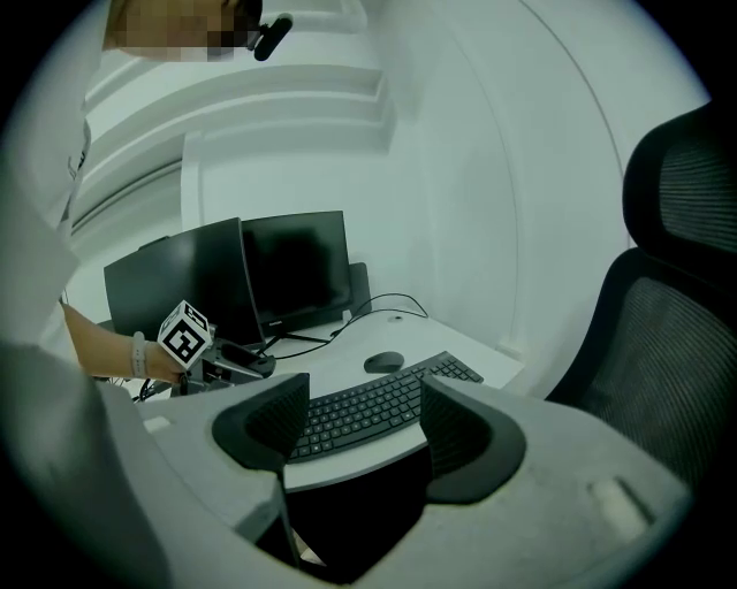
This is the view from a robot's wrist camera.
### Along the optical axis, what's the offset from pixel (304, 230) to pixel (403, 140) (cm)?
11.4 cm

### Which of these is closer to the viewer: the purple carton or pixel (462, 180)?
No purple carton in view, so I can't say.

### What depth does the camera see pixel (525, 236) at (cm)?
37.5 cm

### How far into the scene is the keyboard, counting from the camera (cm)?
28.8 cm

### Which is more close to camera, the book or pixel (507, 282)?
There isn't a book in this view.

